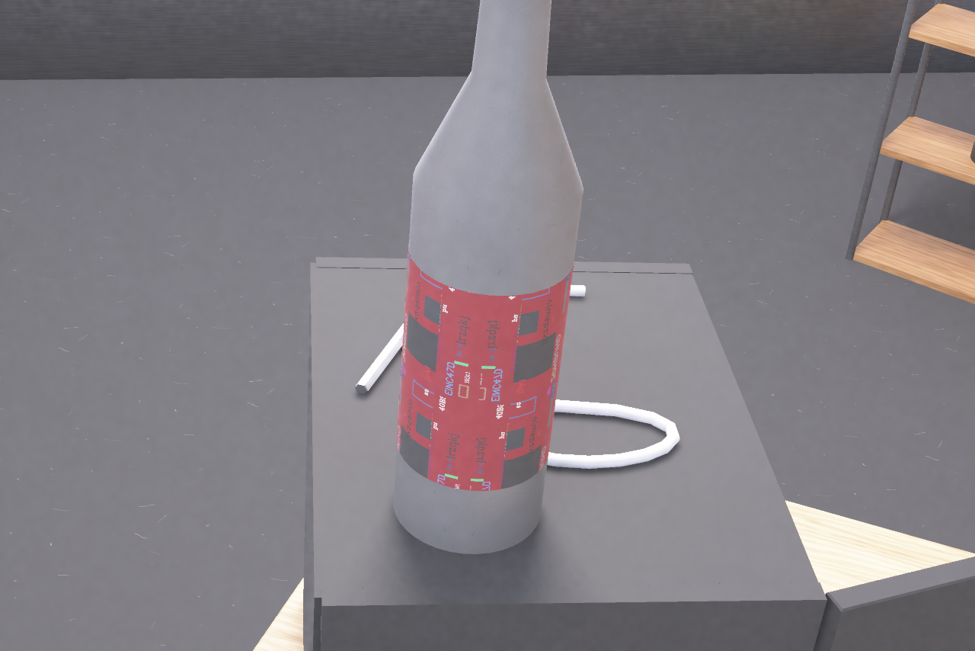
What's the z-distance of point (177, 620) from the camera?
1.934 metres

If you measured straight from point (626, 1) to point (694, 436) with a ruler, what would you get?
2.681 metres

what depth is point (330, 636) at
0.716 metres

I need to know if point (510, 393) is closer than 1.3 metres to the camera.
yes

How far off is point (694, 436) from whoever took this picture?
0.840 metres

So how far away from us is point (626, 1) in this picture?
3.395 metres

